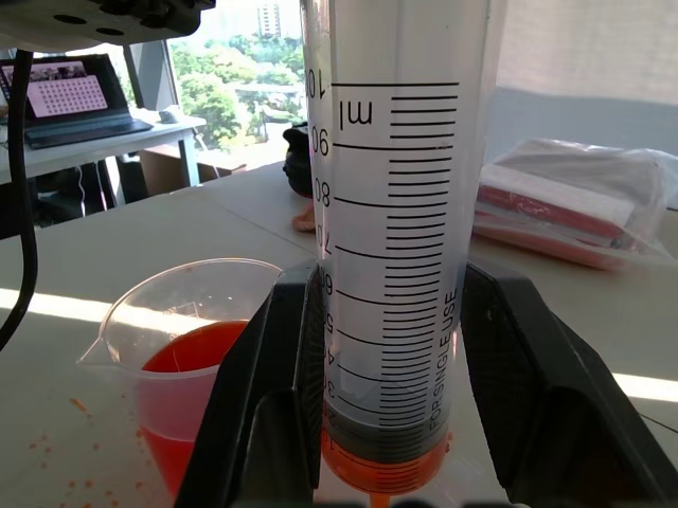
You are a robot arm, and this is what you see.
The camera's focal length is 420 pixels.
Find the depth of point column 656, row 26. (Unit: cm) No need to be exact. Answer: 61
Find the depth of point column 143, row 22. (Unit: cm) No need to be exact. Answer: 11
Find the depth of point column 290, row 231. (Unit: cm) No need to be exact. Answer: 54
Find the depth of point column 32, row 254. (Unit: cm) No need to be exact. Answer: 19
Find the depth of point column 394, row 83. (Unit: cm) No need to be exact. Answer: 7
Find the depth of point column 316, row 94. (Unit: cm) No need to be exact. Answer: 8
